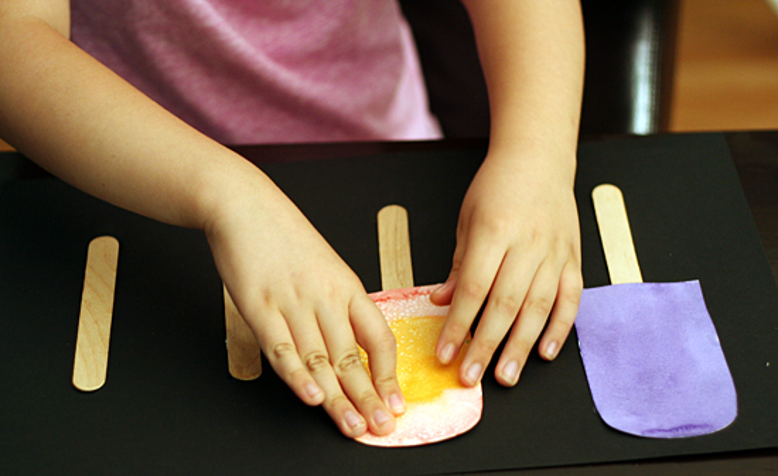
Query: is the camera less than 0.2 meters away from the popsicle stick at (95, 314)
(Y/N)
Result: N
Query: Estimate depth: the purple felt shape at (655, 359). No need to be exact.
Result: ~0.55 meters
